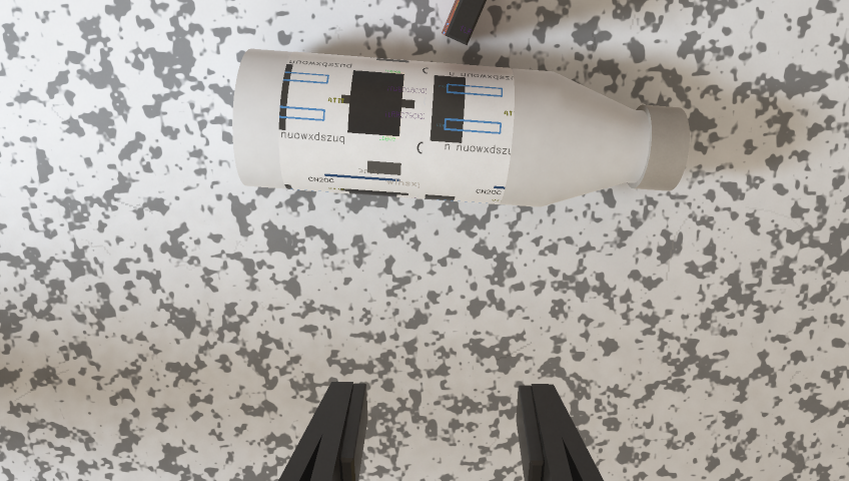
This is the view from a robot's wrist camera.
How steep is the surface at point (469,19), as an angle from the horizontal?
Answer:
1 degree.
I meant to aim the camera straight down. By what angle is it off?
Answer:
17 degrees.
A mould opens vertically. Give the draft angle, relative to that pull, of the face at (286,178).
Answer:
44 degrees.
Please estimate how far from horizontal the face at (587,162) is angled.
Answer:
23 degrees.
